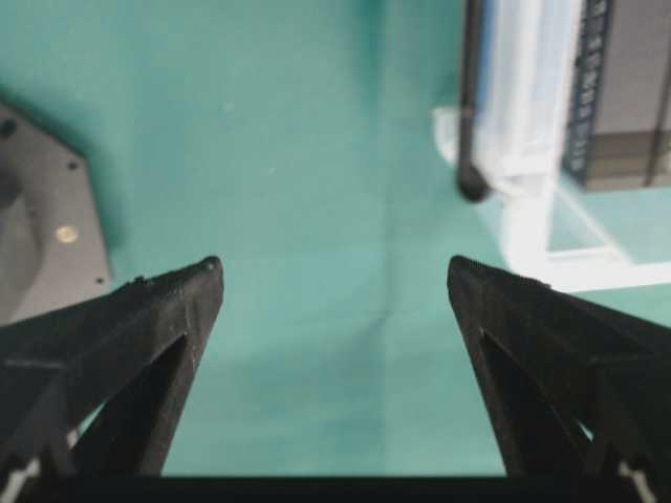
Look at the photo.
need distance point [181, 112] to point [318, 197]
1. 20.7 cm 2. 41.9 cm 3. 10.2 cm 4. 5.0 cm
-> 3. 10.2 cm
need distance point [534, 190] to point [562, 471]
1. 8.1 cm 2. 17.3 cm 3. 1.8 cm 4. 3.8 cm
-> 2. 17.3 cm
need distance point [547, 79] to point [577, 469]
1. 17.5 cm 2. 8.7 cm
-> 1. 17.5 cm
In terms of depth, which comes first from the camera: point [534, 190] or point [577, 469]?
1. point [534, 190] 2. point [577, 469]
-> 2. point [577, 469]
Point [562, 471] is how far from the camera?
1. 11.9 cm 2. 25.3 cm
-> 1. 11.9 cm
Given point [318, 197] and point [547, 79], return the one closer to the camera.
1. point [547, 79] 2. point [318, 197]
-> 1. point [547, 79]
